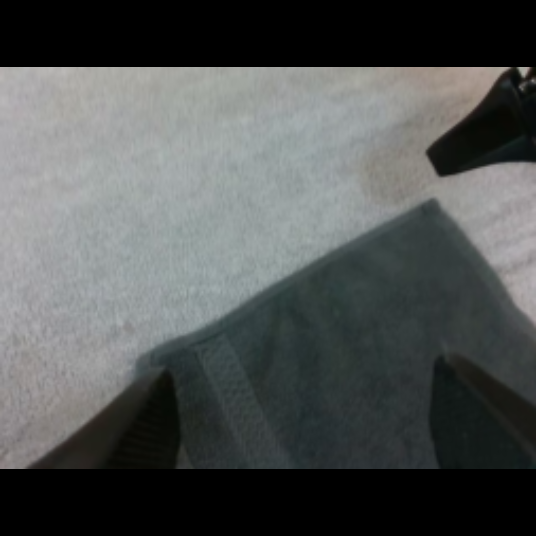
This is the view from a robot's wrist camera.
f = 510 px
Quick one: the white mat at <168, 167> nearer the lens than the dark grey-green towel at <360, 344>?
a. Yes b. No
b
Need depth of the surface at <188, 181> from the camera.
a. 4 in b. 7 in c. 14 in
c
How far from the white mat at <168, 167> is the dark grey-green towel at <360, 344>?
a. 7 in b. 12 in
a
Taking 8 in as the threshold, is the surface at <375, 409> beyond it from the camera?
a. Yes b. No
a
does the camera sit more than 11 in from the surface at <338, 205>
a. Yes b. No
a
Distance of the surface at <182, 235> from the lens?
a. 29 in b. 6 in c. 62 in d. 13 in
d
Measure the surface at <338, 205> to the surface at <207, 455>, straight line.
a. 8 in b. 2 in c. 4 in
a
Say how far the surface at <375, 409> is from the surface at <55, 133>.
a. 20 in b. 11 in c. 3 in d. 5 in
b
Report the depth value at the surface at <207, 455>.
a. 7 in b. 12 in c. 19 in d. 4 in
b
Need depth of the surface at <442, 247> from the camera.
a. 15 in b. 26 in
a
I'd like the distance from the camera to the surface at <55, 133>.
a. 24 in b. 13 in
b
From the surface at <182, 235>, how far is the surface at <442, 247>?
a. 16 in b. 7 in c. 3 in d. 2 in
b
